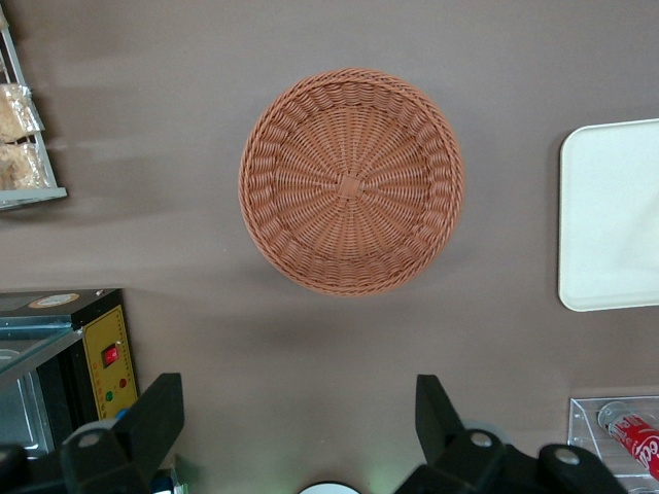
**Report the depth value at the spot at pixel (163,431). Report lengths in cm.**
From where the picture was taken, the spot at pixel (163,431) is about 13.2 cm away.

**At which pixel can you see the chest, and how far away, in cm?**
I can't tell, because I don't see any chest.

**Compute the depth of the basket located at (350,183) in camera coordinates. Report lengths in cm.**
The basket located at (350,183) lies at roughly 55.8 cm from the camera.

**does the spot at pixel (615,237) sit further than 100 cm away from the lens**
nope

